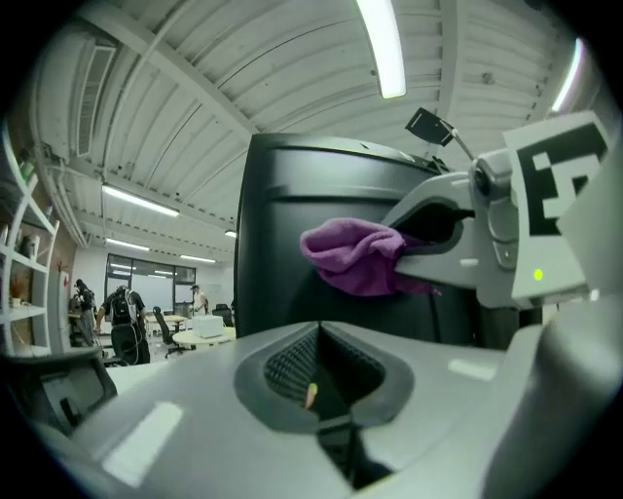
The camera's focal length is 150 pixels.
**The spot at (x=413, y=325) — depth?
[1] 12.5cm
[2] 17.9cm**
[2]

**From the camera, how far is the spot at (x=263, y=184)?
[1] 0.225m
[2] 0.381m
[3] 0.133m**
[1]

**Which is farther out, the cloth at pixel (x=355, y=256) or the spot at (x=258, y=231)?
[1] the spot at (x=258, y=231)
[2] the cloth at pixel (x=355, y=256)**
[1]

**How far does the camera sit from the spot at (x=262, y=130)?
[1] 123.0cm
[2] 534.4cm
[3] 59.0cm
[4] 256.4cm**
[1]

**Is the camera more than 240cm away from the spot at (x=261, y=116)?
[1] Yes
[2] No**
[2]

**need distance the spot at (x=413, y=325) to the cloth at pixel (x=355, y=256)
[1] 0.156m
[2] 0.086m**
[1]

